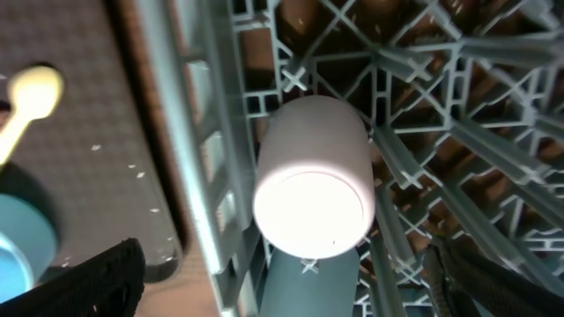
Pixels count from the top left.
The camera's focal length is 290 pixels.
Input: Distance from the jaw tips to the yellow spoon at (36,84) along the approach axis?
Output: 16.1 centimetres.
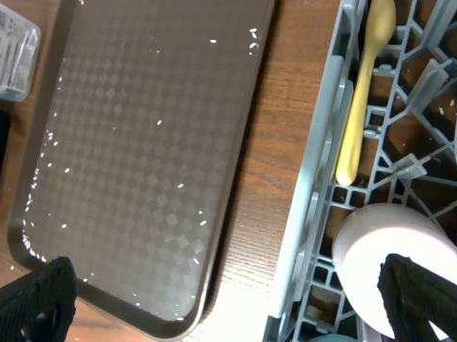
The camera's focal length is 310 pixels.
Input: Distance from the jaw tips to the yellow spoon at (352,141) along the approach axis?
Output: 15.2 centimetres.
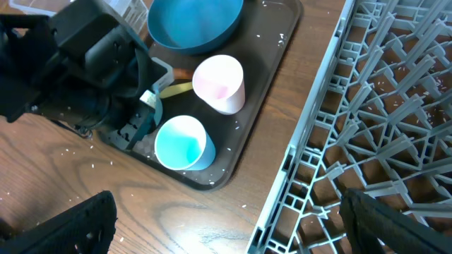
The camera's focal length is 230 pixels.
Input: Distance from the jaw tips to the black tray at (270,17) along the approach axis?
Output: 42.7 centimetres.
